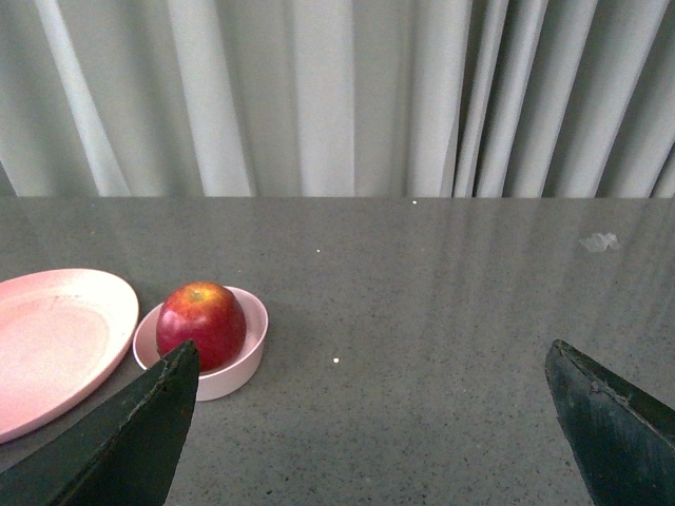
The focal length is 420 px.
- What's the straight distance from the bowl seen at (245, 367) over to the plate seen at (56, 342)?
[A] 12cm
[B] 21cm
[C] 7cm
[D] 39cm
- [B] 21cm
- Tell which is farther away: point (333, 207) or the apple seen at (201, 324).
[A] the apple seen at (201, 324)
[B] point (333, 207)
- [B] point (333, 207)
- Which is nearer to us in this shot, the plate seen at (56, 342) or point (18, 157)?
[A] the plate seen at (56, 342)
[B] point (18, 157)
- [A] the plate seen at (56, 342)
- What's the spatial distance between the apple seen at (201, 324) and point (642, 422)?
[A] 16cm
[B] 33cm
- [B] 33cm
